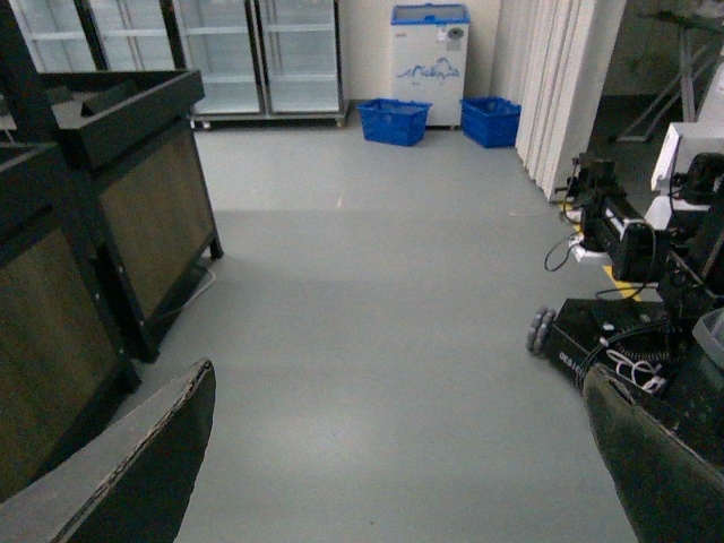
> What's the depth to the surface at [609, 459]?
91 millimetres
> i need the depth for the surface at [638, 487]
83 millimetres
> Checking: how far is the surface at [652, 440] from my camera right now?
79 millimetres
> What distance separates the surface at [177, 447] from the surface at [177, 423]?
5 millimetres
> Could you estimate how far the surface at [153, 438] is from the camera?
74 millimetres
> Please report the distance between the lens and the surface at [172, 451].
81 millimetres
